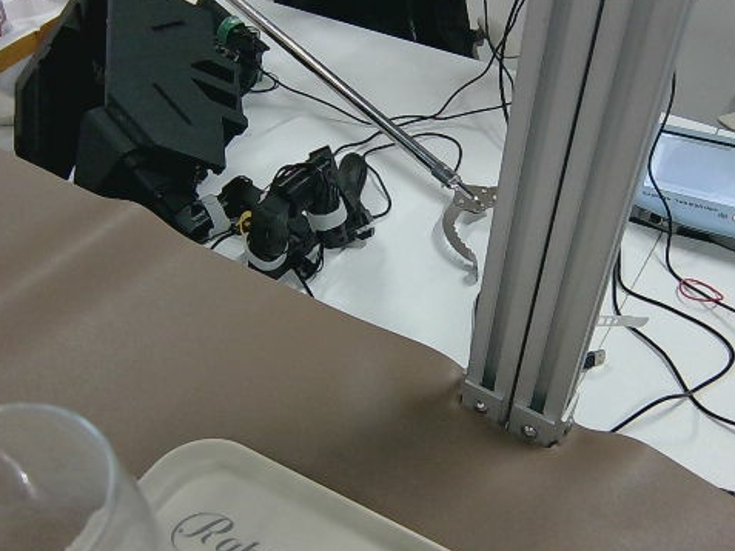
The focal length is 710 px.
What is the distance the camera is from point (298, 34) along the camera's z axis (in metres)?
1.187

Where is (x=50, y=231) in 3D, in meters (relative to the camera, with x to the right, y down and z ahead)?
(-0.256, -0.036, 0.588)

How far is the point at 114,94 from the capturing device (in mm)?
676

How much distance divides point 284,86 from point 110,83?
331 millimetres

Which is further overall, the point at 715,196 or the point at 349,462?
the point at 715,196

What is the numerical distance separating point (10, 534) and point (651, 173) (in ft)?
2.530

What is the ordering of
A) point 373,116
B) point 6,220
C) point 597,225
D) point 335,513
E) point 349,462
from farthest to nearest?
point 373,116
point 6,220
point 349,462
point 335,513
point 597,225

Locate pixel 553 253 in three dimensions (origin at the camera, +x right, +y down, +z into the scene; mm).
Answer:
(94, -11, 354)

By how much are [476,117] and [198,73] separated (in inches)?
15.55

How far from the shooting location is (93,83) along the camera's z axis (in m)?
0.798

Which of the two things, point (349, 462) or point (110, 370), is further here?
point (110, 370)

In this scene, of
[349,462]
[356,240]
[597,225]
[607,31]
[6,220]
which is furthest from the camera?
[356,240]

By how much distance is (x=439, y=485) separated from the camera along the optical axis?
41.2cm

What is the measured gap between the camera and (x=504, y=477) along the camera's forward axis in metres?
0.416

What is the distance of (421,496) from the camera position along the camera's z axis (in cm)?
40.7

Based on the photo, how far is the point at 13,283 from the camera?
0.540m

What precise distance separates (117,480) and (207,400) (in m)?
0.274

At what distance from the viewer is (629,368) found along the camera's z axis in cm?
62.7

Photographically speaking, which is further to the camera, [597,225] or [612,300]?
[612,300]

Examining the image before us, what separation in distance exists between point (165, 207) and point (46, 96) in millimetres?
169

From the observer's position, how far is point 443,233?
0.773 m

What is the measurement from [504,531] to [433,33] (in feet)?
3.852

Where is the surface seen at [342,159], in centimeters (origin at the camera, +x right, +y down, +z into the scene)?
(-2.9, -13.6, 82.9)
